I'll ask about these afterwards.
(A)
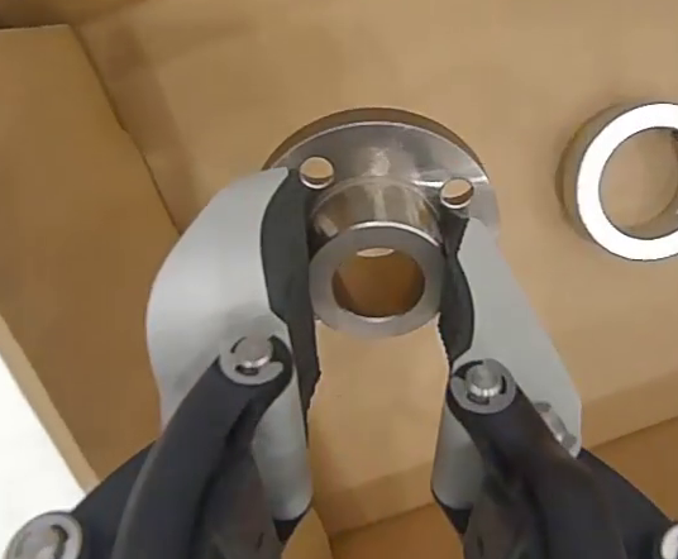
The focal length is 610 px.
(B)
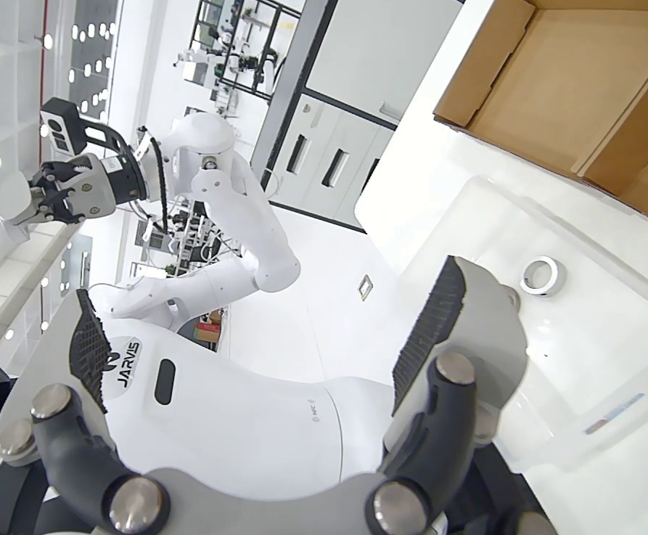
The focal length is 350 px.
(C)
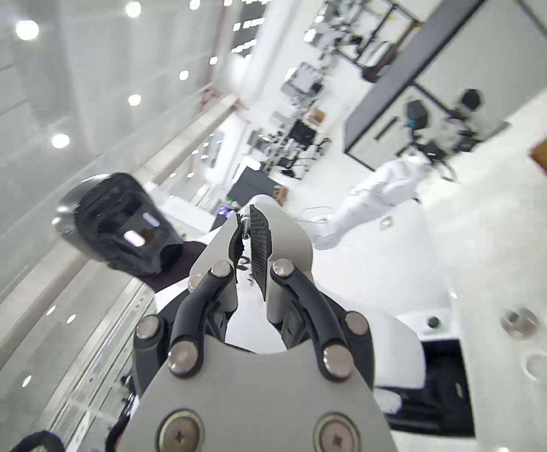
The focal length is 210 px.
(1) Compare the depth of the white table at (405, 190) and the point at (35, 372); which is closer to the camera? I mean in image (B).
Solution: The point at (35, 372).
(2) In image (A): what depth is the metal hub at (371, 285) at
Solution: Around 13.2 centimeters.
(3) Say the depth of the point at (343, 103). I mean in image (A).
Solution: Around 18.7 centimeters.
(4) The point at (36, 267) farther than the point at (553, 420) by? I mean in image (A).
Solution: Around 5.9 centimeters.
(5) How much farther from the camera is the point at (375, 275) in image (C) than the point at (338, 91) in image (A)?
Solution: 129.4 centimeters.
